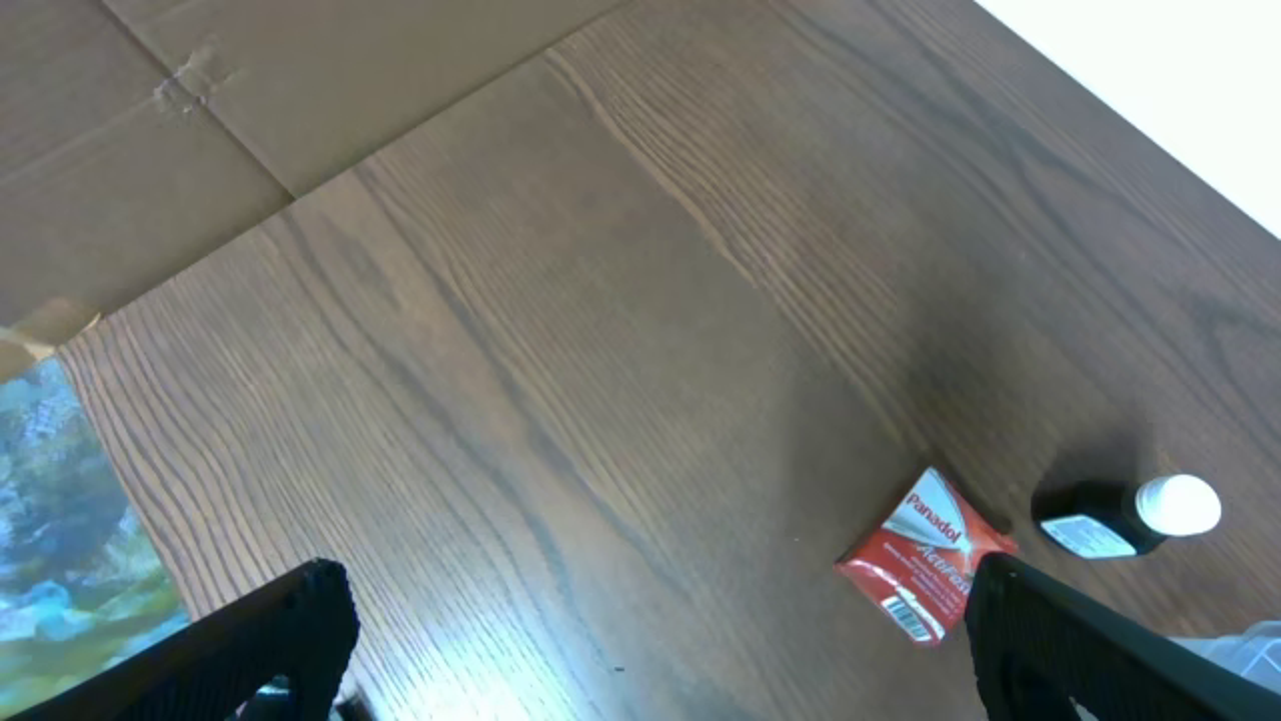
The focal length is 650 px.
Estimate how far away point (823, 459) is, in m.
0.453
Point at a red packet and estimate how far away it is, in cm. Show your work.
Location: (913, 561)
Edge pixels: (882, 610), (974, 512)
Size in the image = √((974 − 882)² + (610 − 512)²) = 134 px
True size ≈ 8.4 cm
Distance = focal length × true size ÷ size in the image = 650 × 8.4 ÷ 134 = 40.7 cm
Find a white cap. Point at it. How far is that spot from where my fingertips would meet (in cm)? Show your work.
Where the fingertips would meet: pixel (638, 591), depth ≈ 9.5 cm
White cap: pixel (1175, 499), depth ≈ 33.3 cm
Forward = object depth − fingertip depth = 33.3 − 9.5 = 23.8 cm
Right of the fingertips ≈ 27.6 cm
Down from the fingertips ≈ 3.8 cm
Total distance = √(forward² + right² + down²) = √(23.8² + 27.6² + 3.8²) = 36.6 cm
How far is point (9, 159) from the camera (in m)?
0.549
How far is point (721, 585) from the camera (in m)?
0.427
